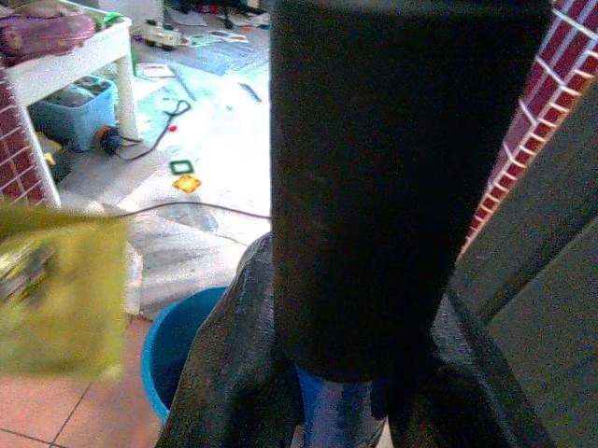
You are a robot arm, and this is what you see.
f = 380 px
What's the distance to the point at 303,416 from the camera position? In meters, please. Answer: 0.066 meters
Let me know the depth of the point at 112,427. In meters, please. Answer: 0.745 meters
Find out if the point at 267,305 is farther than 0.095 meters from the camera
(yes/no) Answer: No
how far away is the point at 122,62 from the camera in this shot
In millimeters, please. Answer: 1131 millimeters
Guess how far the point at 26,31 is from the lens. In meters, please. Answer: 0.822 meters
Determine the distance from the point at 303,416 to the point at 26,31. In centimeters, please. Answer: 106.1 centimeters
